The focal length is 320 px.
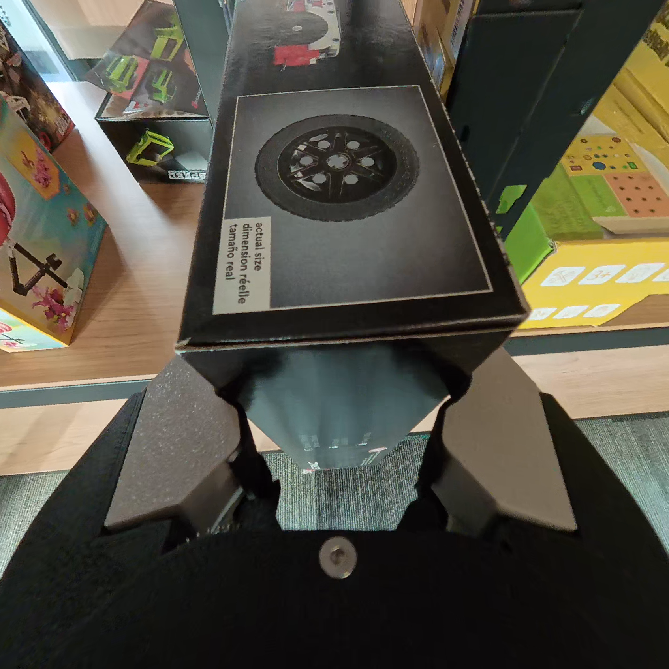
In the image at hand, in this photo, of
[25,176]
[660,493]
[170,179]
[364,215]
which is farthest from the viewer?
[660,493]

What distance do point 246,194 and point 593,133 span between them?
1.229 ft

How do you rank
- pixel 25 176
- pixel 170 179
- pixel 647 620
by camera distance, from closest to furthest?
pixel 647 620 < pixel 25 176 < pixel 170 179

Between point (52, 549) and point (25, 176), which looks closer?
point (52, 549)

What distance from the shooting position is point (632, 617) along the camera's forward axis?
45 mm

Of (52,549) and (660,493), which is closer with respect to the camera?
(52,549)

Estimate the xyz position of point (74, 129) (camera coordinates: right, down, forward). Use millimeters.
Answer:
(-429, -341, 542)

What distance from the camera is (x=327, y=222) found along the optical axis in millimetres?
74

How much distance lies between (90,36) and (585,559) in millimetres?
970

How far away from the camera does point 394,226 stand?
0.073 meters

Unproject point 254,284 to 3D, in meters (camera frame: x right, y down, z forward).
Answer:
(-0.017, -0.010, 0.067)

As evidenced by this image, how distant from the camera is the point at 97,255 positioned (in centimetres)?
41.7

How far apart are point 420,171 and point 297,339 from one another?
0.055 metres

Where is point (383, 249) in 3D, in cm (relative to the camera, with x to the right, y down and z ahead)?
(1.1, -1.9, 7.0)

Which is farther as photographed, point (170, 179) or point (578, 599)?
point (170, 179)

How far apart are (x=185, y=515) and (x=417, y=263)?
2.67 inches

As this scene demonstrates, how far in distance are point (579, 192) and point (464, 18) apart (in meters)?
0.218

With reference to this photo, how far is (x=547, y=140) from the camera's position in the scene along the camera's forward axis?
14.7 cm

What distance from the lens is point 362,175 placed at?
81 millimetres

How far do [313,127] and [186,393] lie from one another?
0.081m

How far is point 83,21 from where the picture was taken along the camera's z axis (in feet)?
1.971

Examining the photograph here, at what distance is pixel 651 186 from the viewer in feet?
0.846

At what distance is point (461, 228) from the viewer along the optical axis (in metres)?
0.072
